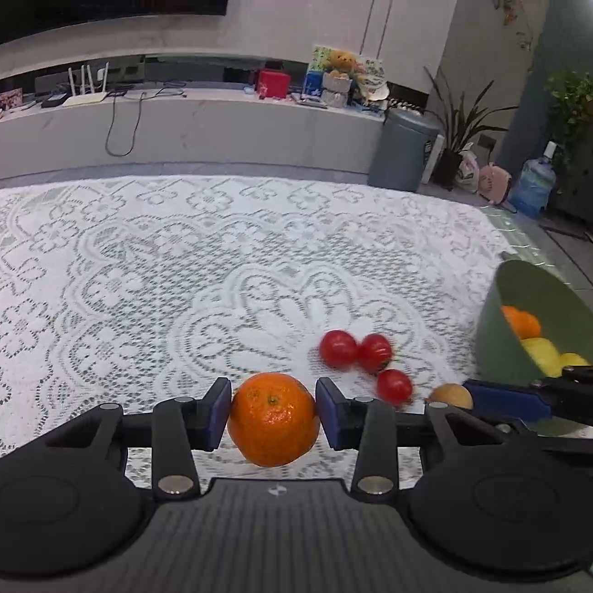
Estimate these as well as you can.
Looking at this photo, is the grey bin or the green bowl farther from where the picture was taken? grey bin
